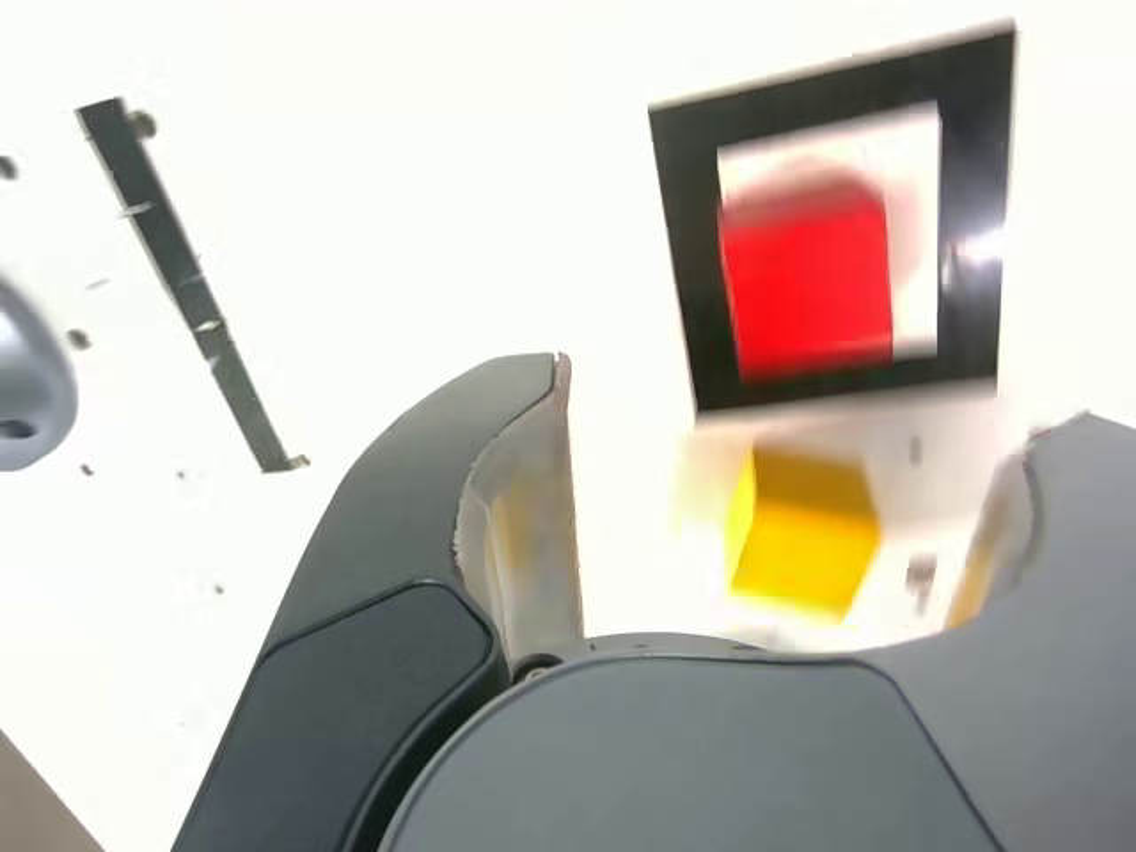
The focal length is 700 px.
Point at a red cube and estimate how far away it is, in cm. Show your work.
Pixel: (806, 283)
Endpoints: (728, 290), (888, 266)
Apparent size = sqrt((888 - 728)**2 + (290 - 266)**2) = 162 px
Real size ~ 4.0 cm
Distance = focal length * real size / apparent size = 700 * 4.0 / 162 = 17.3 cm
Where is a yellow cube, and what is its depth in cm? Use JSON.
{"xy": [803, 535], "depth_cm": 22.4}
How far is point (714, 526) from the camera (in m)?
0.272
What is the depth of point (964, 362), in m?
0.224
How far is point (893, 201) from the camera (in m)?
0.205
